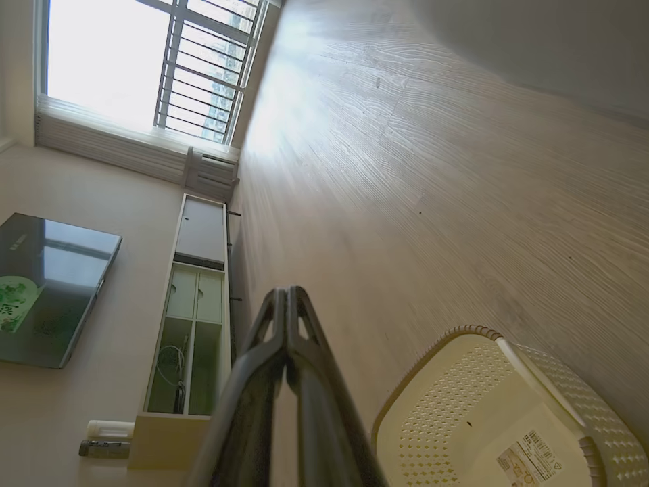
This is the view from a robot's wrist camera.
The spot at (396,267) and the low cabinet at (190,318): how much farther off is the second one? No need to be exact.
Around 0.8 m, I think.

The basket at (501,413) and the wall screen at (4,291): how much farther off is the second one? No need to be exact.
Around 1.1 m, I think.

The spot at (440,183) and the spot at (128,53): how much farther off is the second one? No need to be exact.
Around 2.7 m, I think.

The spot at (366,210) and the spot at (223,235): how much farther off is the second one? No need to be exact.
Around 1.3 m, I think.

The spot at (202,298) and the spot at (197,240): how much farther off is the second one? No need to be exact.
Around 0.4 m, I think.

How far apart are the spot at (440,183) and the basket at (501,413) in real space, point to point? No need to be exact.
0.4 m or so.

